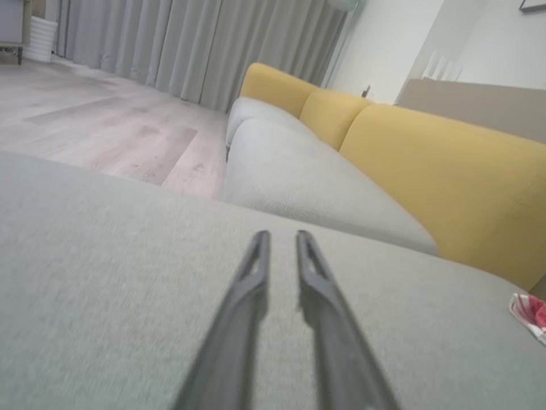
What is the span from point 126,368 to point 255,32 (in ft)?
12.177

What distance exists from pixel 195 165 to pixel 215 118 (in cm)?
157.5

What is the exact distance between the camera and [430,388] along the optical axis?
216 mm

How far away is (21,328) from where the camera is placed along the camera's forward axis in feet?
0.526

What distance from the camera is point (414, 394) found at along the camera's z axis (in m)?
0.207

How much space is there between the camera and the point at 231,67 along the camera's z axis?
335.9cm

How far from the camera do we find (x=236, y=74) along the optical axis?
3.395 m

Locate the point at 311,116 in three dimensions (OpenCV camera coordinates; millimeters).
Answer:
(326, -749, 2387)

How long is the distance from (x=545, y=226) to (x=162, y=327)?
0.915m

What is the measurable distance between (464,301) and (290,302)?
283 millimetres

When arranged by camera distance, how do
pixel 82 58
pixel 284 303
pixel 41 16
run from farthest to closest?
pixel 82 58
pixel 41 16
pixel 284 303

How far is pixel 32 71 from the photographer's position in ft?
6.968

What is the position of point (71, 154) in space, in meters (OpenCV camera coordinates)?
(-0.855, -0.214, 1.196)

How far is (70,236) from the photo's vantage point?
242 mm

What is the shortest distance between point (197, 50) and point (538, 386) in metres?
3.714

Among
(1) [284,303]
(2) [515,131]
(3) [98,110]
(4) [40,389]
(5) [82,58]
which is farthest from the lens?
(5) [82,58]

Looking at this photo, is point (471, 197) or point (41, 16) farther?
point (41, 16)

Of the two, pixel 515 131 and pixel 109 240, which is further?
pixel 515 131

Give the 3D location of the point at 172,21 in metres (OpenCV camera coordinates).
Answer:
(-1.091, -1.992, 3.096)

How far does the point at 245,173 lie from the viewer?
77.5 cm

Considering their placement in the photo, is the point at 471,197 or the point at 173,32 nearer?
the point at 471,197

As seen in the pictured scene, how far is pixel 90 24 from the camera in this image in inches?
117.76

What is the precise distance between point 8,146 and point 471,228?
5.314ft
